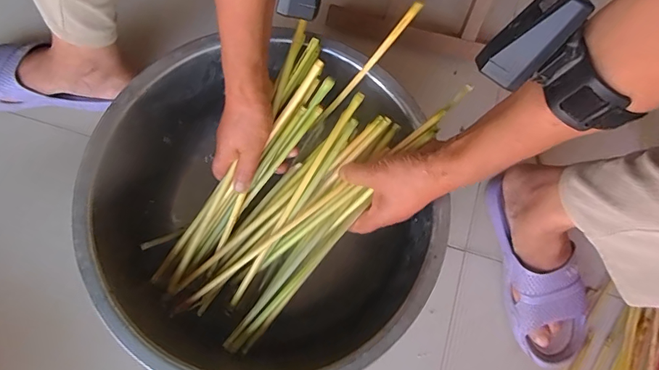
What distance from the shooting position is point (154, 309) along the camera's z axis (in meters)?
0.526

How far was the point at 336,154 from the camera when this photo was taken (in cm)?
44.4

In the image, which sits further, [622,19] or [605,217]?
[605,217]

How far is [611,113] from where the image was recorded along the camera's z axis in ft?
0.909

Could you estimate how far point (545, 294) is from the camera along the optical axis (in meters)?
0.547

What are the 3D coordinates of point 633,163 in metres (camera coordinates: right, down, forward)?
(0.273, -0.020, 0.398)

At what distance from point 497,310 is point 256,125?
408mm

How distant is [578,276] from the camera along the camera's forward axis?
560 mm

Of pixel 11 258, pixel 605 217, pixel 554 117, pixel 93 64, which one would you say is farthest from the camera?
pixel 11 258

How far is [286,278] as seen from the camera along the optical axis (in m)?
0.467

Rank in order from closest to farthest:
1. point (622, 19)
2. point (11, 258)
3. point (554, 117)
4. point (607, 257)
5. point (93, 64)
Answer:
point (622, 19), point (554, 117), point (607, 257), point (93, 64), point (11, 258)

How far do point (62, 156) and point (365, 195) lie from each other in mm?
482

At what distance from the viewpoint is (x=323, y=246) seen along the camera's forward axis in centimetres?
46.0

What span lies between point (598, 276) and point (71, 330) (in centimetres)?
76.3

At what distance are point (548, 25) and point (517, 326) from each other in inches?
16.51

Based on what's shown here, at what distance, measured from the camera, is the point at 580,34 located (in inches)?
10.74

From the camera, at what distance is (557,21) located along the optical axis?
0.865ft

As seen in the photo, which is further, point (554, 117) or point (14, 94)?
point (14, 94)

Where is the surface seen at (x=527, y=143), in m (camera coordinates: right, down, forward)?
(0.146, -0.031, 0.322)

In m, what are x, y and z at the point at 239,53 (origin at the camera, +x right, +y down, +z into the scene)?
(-0.079, -0.115, 0.363)

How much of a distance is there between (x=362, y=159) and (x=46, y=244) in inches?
20.27

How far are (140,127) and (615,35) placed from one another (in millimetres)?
458

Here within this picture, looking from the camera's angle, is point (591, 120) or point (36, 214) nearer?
point (591, 120)
